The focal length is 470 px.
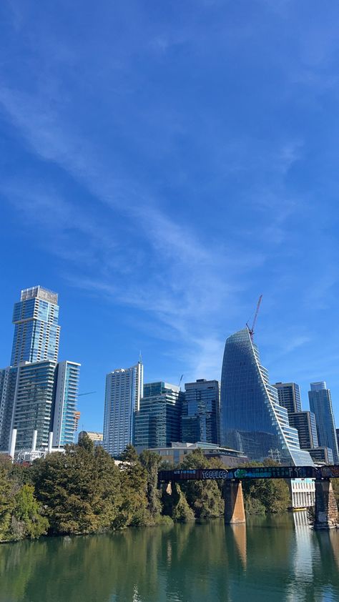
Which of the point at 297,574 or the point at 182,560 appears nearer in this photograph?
the point at 297,574

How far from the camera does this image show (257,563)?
177 feet

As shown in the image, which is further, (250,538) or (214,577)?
(250,538)

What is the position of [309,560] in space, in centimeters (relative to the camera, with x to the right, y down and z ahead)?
(1645, 3050, 5572)

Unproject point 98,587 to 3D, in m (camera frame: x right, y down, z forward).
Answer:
(-6.36, 25.59, 42.31)

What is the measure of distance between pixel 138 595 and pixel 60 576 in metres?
10.9

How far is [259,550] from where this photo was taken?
207 feet

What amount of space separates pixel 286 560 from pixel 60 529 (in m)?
35.4

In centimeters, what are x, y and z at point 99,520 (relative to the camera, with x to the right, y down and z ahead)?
(-1110, 3489, 7538)

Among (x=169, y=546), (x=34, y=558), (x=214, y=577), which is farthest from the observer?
(x=169, y=546)

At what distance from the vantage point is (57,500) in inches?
2872

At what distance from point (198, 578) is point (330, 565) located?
15.9m

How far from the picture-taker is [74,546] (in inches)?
2576

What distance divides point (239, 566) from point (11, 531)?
33.9 m

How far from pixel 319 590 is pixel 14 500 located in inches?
1674

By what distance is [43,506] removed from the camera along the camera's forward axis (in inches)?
2923

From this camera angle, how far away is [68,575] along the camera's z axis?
47.1 meters

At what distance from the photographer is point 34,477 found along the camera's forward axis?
78.5 meters

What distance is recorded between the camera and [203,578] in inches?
1849

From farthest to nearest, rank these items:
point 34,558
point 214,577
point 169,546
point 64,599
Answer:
point 169,546, point 34,558, point 214,577, point 64,599

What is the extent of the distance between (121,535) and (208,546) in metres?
18.2

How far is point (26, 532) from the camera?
69750 mm

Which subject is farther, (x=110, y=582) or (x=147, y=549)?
(x=147, y=549)
